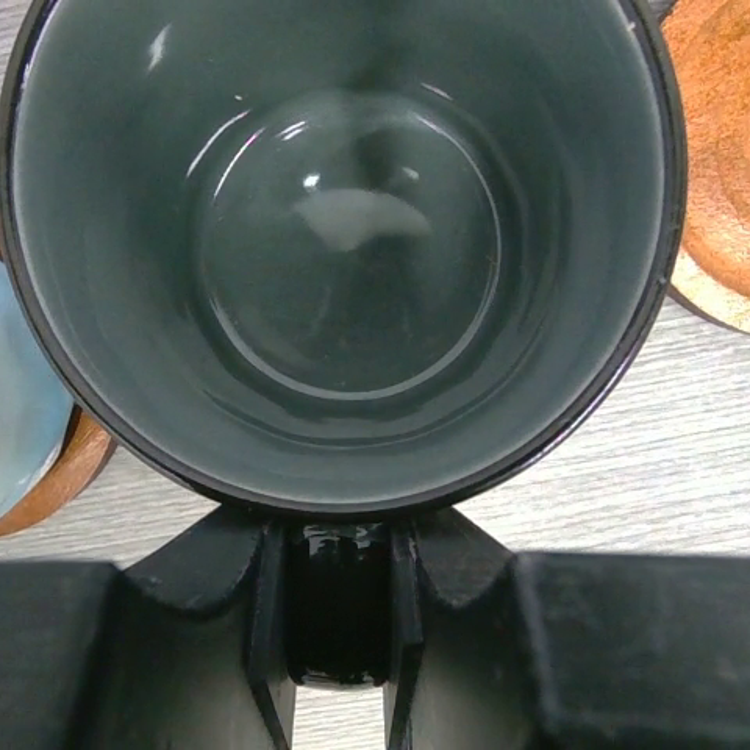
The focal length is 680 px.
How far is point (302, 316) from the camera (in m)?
0.146
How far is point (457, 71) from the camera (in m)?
0.121
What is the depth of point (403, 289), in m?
0.144
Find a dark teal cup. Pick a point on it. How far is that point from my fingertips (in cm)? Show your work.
Where the fingertips would meet: pixel (338, 460), depth ≈ 14.9 cm
Dark teal cup: pixel (342, 194), depth ≈ 14.6 cm
Ahead = object depth - fingertip depth = 14.6 - 14.9 = -0.3 cm
Right of the fingertips ≈ 0.1 cm
Down from the fingertips ≈ -5.8 cm
Total distance = sqrt(ahead^2 + right^2 + down^2) = sqrt((-0.3)^2 + 0.1^2 + (-5.8)^2) = 5.8 cm
